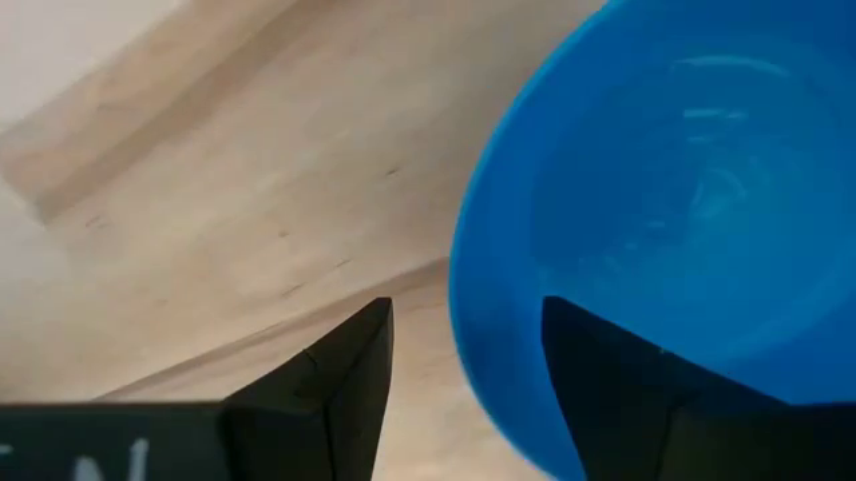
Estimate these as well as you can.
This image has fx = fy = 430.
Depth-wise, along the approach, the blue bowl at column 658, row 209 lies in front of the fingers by 1.7 cm.
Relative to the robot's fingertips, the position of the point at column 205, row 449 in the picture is lower.
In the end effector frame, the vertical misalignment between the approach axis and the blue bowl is 2.4 cm up.
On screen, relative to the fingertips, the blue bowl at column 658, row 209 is higher.
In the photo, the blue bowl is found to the right of the gripper.
